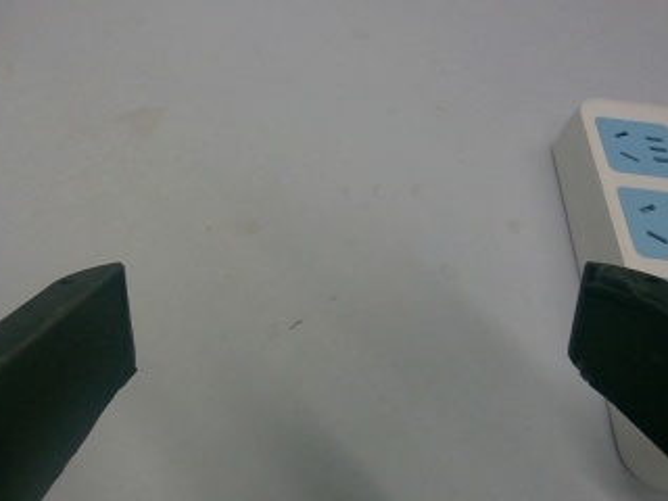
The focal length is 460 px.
Calculate the distance from the power strip at (652, 209) to the spot at pixel (199, 191). (in meters) Just the number.

0.19

depth from camera for the power strip at (652, 209)
(in meters) Just the number.

0.19

Can you see whether the spot at pixel (305, 481) or the spot at pixel (107, 161) is farther from the camera?

spot at pixel (107, 161)

whats closer to the camera the spot at pixel (259, 274) or the spot at pixel (610, 69)

spot at pixel (259, 274)

From the camera's point of view, is the spot at pixel (199, 191) more than 0.1 m away? Answer yes or no.

yes

which is deeper the spot at pixel (30, 92) or the spot at pixel (188, 449)

spot at pixel (30, 92)

